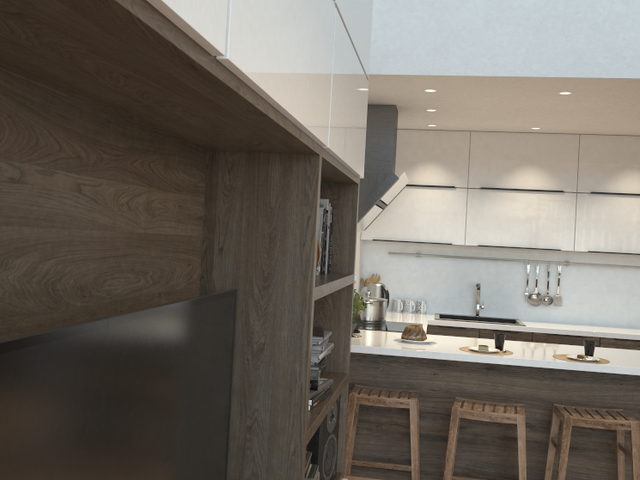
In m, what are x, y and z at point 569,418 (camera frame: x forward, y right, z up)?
(3.98, 1.29, -0.92)

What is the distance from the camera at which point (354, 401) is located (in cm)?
420

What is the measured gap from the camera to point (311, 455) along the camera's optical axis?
2.69 m

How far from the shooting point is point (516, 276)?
6.55 meters

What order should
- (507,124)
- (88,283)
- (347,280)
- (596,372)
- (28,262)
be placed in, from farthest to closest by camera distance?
(507,124) > (596,372) > (347,280) > (88,283) > (28,262)

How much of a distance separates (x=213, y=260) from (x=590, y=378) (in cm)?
302

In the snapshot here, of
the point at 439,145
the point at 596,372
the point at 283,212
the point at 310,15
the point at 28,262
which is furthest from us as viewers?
the point at 439,145

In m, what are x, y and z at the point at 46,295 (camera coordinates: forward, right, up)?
(1.26, -0.46, -0.09)

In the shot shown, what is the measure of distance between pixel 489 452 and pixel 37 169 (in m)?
3.79

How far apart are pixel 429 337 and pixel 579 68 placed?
180cm

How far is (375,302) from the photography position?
214 inches

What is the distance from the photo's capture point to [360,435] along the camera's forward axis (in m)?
4.57

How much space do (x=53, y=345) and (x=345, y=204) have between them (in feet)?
6.83

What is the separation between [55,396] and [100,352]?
14cm

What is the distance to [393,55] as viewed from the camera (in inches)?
170

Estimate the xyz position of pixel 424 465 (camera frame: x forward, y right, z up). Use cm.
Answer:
(451, 61, -132)

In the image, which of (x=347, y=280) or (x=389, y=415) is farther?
(x=389, y=415)

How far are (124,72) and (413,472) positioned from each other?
350 centimetres

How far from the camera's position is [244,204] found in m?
2.06

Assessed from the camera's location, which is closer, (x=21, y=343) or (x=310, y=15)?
(x=21, y=343)

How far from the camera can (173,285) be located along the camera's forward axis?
1.88m

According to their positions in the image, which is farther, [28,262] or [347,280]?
[347,280]

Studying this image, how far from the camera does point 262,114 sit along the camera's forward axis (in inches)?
55.1
